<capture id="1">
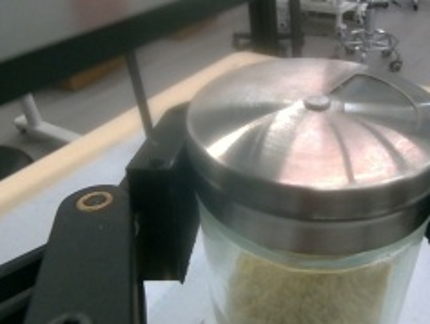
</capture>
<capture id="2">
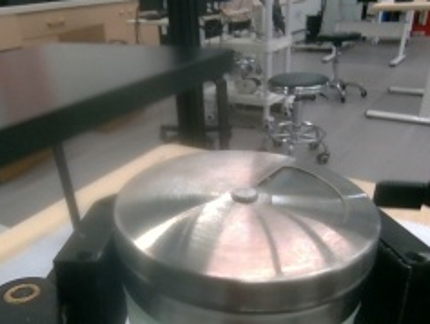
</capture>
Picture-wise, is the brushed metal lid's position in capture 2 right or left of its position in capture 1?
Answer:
Left.
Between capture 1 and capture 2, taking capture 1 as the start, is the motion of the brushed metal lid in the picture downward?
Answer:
Yes.
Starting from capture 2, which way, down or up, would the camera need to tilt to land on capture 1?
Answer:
Down.
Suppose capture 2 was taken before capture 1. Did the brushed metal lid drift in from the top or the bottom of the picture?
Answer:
The bottom.
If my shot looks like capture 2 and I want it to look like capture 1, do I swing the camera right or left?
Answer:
Left.
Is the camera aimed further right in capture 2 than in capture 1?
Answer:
Yes.
